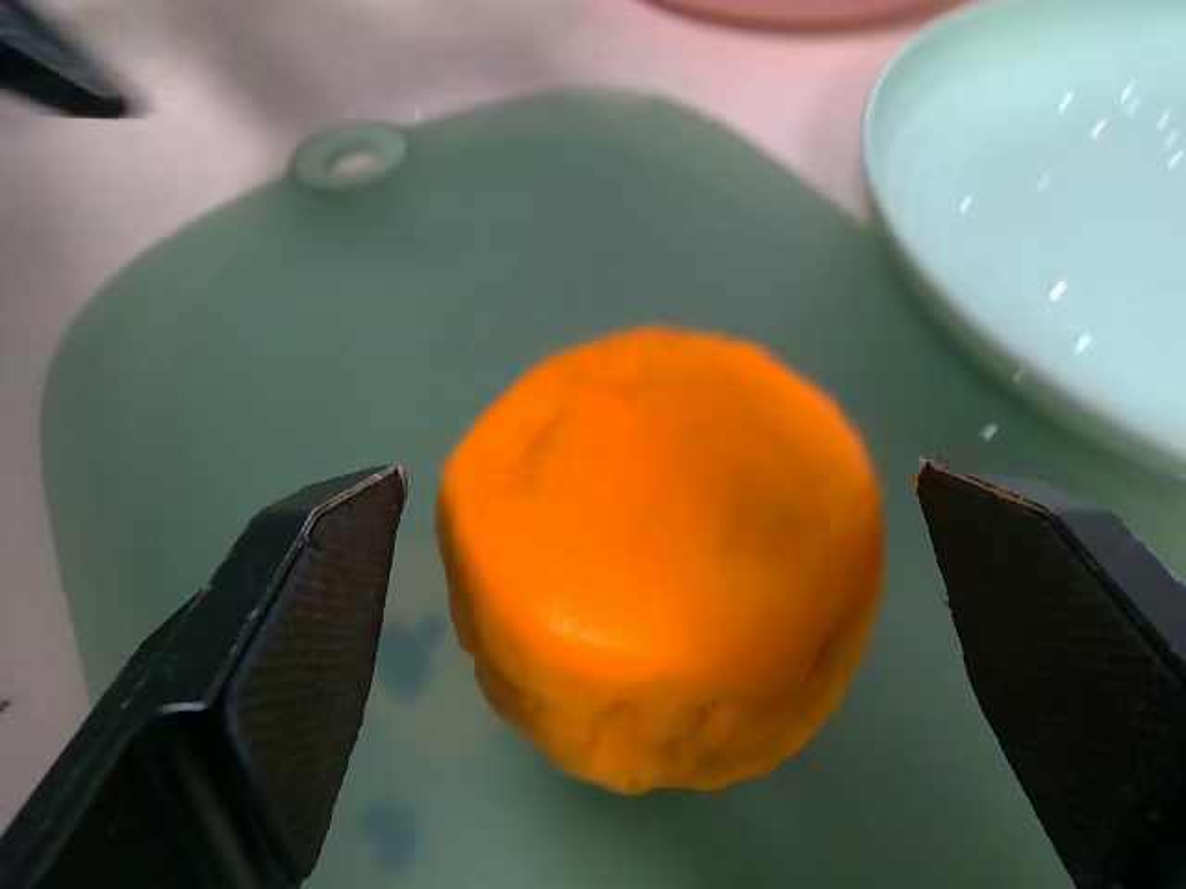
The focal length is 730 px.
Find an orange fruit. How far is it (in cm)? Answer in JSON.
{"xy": [664, 550], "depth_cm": 8.1}
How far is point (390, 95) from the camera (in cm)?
23.8
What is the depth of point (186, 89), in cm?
24.7
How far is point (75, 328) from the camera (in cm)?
18.6
